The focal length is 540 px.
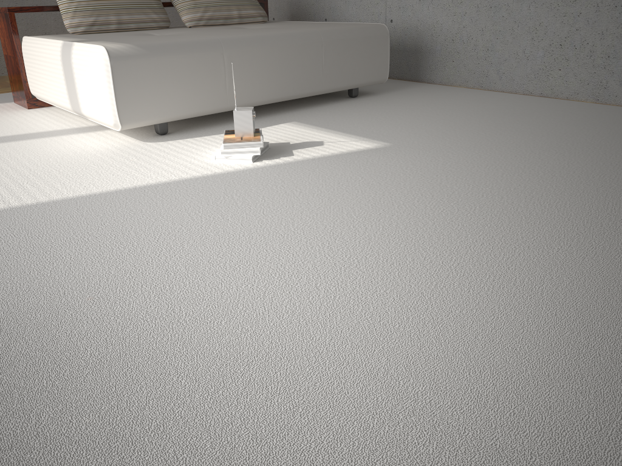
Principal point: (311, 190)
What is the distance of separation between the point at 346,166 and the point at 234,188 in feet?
1.76

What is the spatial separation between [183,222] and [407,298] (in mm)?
863

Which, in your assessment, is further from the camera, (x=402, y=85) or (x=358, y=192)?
(x=402, y=85)

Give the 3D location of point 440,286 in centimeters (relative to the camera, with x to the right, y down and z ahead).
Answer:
(34, 25, 141)

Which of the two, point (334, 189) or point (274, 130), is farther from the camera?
point (274, 130)

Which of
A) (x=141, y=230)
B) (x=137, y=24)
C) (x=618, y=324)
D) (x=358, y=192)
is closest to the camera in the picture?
(x=618, y=324)

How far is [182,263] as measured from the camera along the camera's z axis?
157 cm

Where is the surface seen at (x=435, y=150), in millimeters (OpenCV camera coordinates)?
(609, -196, 2630)

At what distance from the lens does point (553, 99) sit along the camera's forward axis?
3740 mm

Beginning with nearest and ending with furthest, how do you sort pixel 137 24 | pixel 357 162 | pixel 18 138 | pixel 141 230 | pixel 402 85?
pixel 141 230
pixel 357 162
pixel 18 138
pixel 137 24
pixel 402 85

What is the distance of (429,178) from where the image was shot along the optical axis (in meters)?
2.23

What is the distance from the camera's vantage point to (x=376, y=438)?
0.93 meters

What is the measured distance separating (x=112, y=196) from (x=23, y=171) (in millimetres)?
655

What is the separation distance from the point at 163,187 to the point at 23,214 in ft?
1.70

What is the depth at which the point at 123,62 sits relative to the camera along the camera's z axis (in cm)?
274

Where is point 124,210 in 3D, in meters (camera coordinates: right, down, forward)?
(-0.69, 0.07, 1.99)

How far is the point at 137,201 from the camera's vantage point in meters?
2.08

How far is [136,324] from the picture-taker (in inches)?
50.6

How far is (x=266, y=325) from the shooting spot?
127 centimetres

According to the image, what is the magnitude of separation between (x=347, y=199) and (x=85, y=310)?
3.33ft

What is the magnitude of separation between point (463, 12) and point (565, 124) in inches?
60.5

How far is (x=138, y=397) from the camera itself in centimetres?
105

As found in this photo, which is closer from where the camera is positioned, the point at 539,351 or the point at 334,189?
the point at 539,351
